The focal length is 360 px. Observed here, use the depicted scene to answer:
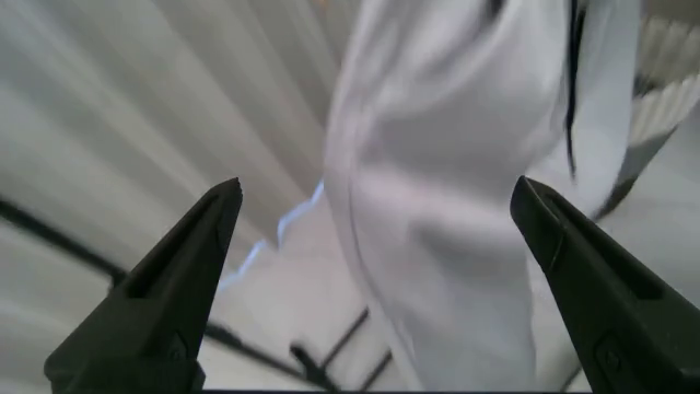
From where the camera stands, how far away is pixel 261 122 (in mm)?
1237

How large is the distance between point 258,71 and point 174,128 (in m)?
0.319

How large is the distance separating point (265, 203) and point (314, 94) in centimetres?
45.9

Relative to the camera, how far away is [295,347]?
1121 mm

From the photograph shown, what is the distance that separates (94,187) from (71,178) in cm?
5.9

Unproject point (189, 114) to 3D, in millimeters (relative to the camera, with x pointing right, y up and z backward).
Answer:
(-480, 258, -1076)

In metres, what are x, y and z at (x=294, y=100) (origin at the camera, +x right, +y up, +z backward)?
(-0.186, 0.349, -1.254)

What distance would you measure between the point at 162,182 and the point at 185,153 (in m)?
0.115

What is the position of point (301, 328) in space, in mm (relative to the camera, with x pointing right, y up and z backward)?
(-153, -433, -1181)

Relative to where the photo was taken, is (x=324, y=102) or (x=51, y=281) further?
(x=324, y=102)

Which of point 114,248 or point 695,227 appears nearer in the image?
point 695,227

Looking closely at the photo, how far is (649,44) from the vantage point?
828 mm

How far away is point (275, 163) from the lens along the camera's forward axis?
4.409 feet

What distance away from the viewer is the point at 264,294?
4.331 feet

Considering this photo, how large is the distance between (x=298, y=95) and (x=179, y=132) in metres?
0.416

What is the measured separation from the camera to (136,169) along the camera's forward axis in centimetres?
104.9

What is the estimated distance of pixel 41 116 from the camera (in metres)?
0.862

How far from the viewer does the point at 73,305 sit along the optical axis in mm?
1089

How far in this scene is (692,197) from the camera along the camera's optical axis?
0.985 metres

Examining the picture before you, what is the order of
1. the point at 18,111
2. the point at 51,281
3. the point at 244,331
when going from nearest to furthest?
the point at 18,111 < the point at 51,281 < the point at 244,331

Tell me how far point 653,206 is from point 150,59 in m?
1.467

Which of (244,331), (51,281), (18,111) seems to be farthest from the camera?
(244,331)
